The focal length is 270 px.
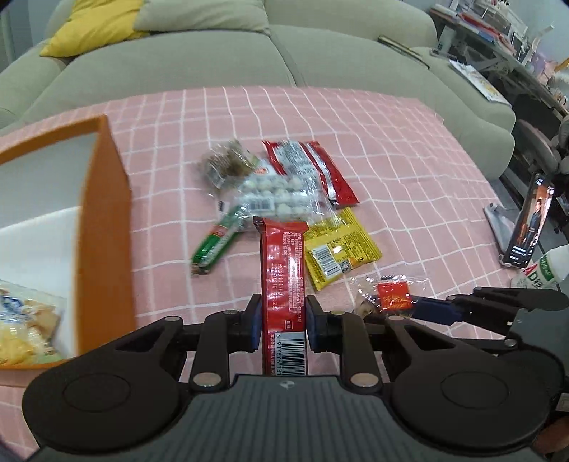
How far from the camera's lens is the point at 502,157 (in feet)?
2.79

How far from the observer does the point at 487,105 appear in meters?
0.75

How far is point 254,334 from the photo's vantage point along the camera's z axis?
0.325 ft

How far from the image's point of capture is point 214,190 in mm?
303

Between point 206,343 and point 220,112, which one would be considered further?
point 220,112

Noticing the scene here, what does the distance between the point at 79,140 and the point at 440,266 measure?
0.44m

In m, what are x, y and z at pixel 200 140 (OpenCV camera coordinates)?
(-0.119, -0.128, 0.350)

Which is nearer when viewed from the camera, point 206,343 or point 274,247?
point 206,343

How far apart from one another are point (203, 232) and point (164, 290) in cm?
7.3

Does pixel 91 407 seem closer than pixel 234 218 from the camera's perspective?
Yes

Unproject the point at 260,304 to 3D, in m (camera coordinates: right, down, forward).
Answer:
(-0.012, 0.037, 0.131)

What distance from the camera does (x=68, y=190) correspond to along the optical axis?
0.762 ft

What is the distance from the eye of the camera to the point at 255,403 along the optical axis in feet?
0.17

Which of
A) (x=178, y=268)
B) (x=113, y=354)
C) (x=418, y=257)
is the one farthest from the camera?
(x=418, y=257)

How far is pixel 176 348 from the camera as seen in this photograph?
7.9 centimetres

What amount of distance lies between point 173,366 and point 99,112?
50.1 cm

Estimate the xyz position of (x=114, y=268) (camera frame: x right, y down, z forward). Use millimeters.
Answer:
(-134, 29, 179)

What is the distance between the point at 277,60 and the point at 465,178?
0.53 meters

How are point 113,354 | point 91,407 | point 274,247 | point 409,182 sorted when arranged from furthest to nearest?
point 409,182
point 274,247
point 113,354
point 91,407

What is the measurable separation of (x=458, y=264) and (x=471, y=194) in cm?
19.2

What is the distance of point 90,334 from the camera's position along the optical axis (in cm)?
11.0

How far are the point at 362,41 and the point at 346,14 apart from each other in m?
0.21

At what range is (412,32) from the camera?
99.8cm
